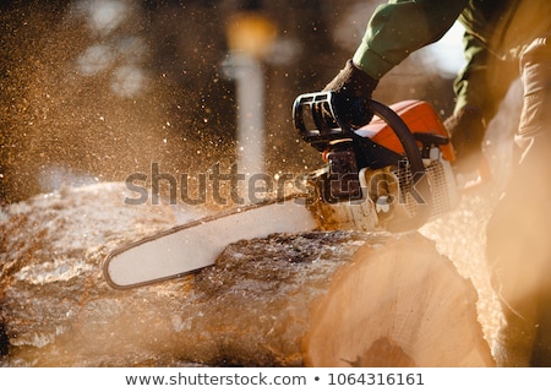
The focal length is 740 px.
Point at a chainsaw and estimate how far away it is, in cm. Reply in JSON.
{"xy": [333, 195], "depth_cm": 150.7}
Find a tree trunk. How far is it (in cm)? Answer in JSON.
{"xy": [398, 310], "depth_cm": 137.2}
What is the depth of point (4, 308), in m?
1.70
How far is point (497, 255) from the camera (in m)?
1.65
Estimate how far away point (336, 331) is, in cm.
130.2
